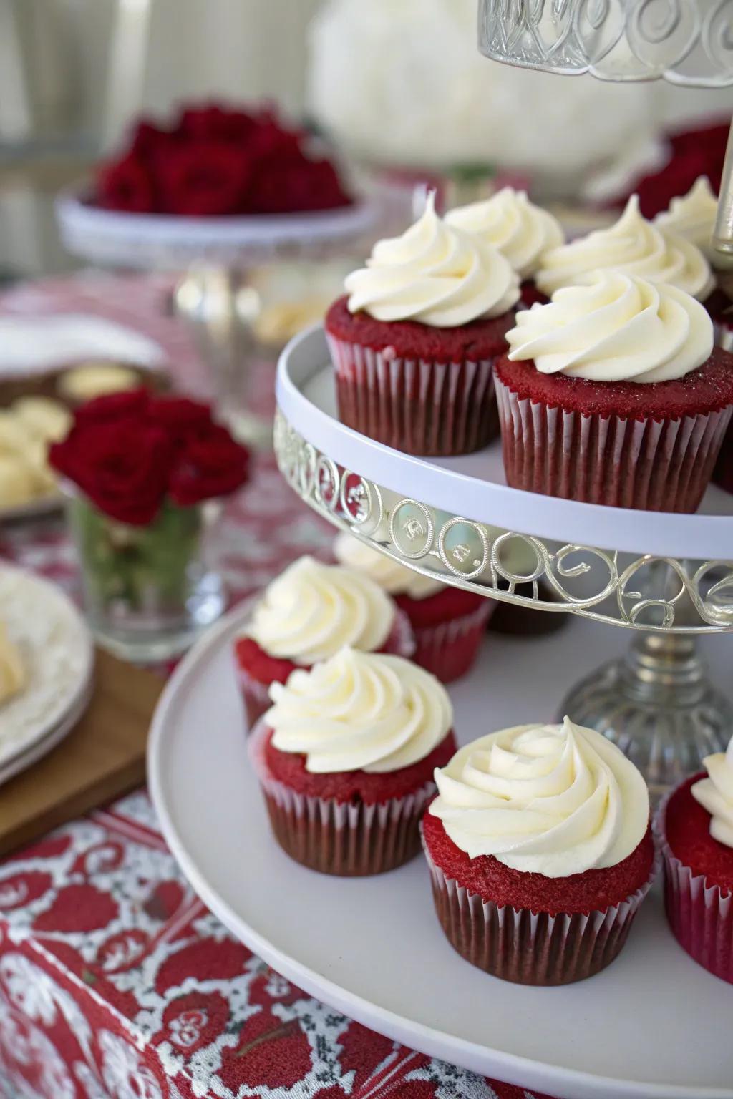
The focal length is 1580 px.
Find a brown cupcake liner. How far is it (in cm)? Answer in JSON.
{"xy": [531, 933], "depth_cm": 49.5}
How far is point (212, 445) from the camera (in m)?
0.67
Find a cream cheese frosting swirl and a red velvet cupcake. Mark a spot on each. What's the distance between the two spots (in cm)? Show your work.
Cream cheese frosting swirl: at (543, 799), depth ≈ 49.1 cm
Red velvet cupcake: at (540, 852), depth ≈ 48.7 cm
Difference across the image ≈ 1.6 cm
Depth difference = 49.1 - 48.7 = 0.4 cm
Total distance = √(difference across the image² + depth difference²) = √(1.6² + 0.4²) = 1.6 cm
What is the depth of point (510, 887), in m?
0.49
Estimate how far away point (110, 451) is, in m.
0.66
